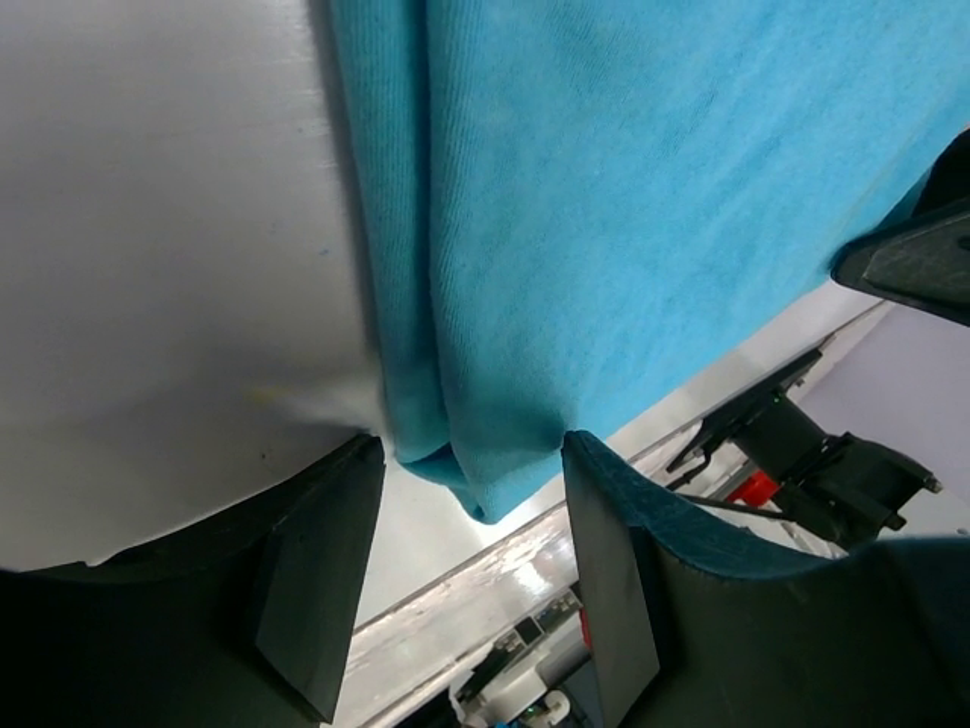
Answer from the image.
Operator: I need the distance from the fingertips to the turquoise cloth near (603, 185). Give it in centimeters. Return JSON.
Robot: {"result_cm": 6.9}
